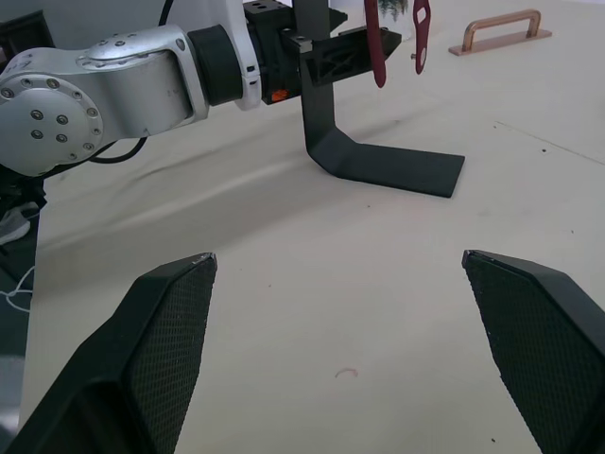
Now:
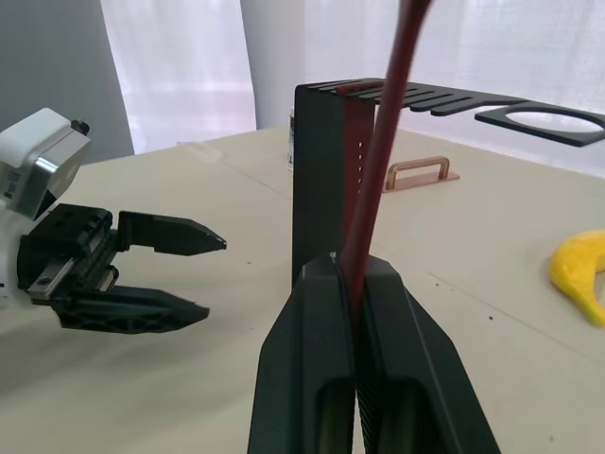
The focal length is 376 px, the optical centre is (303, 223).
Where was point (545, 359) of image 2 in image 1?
[594, 175]
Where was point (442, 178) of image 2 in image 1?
[531, 36]
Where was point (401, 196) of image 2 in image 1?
[478, 57]
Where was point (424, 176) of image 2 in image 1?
[510, 36]
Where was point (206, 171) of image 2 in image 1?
hidden
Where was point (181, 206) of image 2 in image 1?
hidden
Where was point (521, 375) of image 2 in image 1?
[564, 184]
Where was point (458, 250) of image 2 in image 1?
[529, 97]
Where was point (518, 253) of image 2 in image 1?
[599, 96]
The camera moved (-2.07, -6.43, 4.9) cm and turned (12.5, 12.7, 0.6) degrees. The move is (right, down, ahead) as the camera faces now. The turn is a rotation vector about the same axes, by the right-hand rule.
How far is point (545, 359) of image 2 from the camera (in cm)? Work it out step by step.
Same point in image 1: (594, 175)
Lens distortion: small
Corrected for the turn = (594, 175) rotated by (-12.5, -12.7, -0.6) degrees = (478, 256)
Disparity in y = 256 − 359 = -103 px
Pixels from centre = 256 − 223 = 33 px
Depth = (focal length × move down − pixels from centre × move ahead) / disparity = (376 × (-6.43) − 33 × 4.9) / (-103) = (-2417.68 − 161.7) / (-103) = -2579.38 / (-103) = 25.0 cm
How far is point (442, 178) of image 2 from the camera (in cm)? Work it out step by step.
Same point in image 1: (531, 36)
Lens distortion: small
Corrected for the turn = (531, 36) rotated by (-12.5, -12.7, -0.6) degrees = (416, 140)
Disparity in y = 140 − 178 = -38 px
Pixels from centre = 140 − 223 = -83 px
Depth = (focal length × move down − pixels from centre × move ahead) / disparity = (376 × (-6.43) − (-83) × 4.9) / (-38) = (-2417.68 − (-406.7)) / (-38) = -2010.98 / (-38) = 52.9 cm
